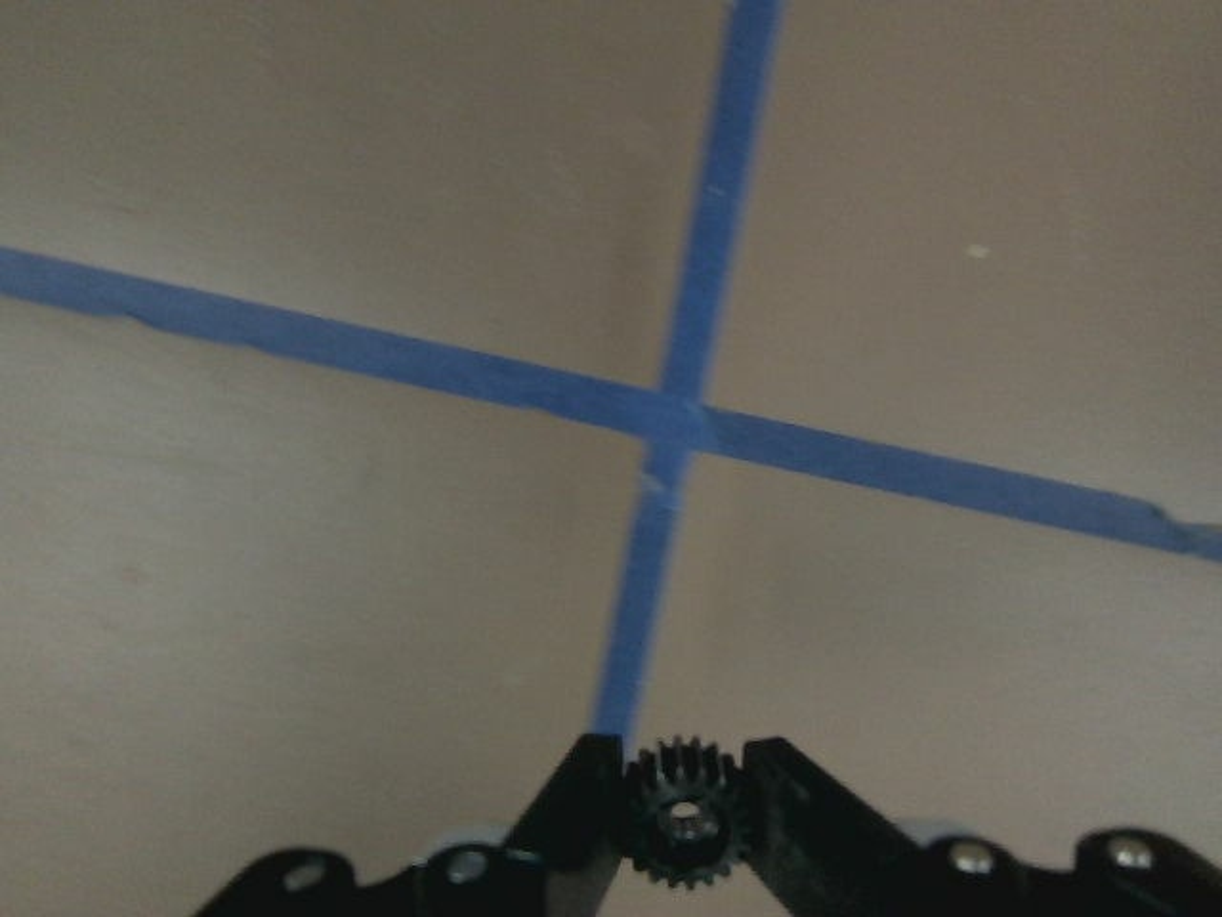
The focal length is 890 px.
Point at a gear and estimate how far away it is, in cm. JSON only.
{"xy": [690, 826], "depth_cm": 12.7}
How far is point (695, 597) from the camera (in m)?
0.197
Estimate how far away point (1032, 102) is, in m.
0.173
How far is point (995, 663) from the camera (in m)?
0.199
